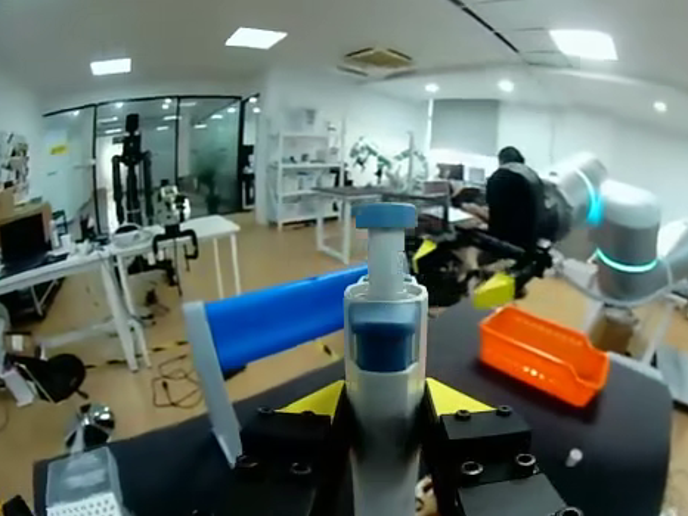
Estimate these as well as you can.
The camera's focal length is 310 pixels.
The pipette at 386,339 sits 9 centimeters from the camera.
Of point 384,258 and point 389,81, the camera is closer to point 384,258.
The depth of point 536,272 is 28 centimeters.
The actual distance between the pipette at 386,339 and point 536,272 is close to 26 centimeters.
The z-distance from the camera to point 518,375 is 54 centimeters.
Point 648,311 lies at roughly 197 centimeters from the camera.
